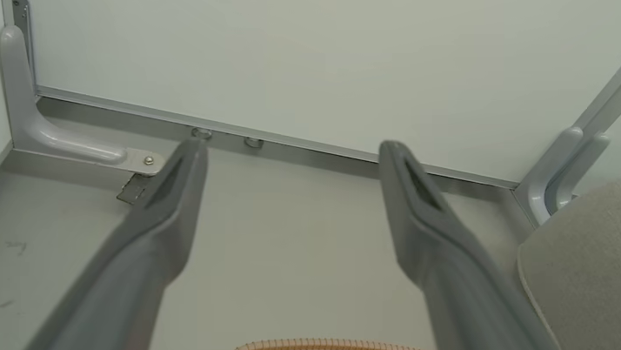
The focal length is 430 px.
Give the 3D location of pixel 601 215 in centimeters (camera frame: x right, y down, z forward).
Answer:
(37.1, 5.1, 56.3)

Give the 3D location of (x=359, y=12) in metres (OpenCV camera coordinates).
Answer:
(0.075, -0.244, 0.617)

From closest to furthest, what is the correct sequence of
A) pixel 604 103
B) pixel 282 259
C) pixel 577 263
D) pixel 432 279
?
1. pixel 432 279
2. pixel 577 263
3. pixel 282 259
4. pixel 604 103

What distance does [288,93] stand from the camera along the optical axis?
70.9cm

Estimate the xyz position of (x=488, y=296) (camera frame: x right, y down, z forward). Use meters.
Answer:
(0.028, 0.019, 0.071)

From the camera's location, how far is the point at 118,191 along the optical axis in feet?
2.171

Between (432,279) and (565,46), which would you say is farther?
(565,46)

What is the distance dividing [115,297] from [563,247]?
65.2cm

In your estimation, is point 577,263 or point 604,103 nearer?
point 577,263

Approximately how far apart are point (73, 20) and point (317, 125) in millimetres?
431

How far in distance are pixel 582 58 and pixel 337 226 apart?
50.3cm

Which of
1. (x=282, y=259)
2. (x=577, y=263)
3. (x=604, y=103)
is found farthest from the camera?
(x=604, y=103)

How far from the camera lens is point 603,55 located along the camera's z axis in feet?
2.332

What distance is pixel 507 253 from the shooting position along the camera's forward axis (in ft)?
2.805

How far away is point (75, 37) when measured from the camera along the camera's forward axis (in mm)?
599

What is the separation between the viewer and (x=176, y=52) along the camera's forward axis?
63.5 cm

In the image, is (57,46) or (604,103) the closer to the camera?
(57,46)

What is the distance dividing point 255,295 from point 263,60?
358mm

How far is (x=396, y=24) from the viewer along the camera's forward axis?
2.090 feet

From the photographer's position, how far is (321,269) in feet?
2.268

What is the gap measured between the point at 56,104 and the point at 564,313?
87.1 cm

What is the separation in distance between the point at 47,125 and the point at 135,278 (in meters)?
0.608

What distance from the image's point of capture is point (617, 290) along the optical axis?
1.702 ft
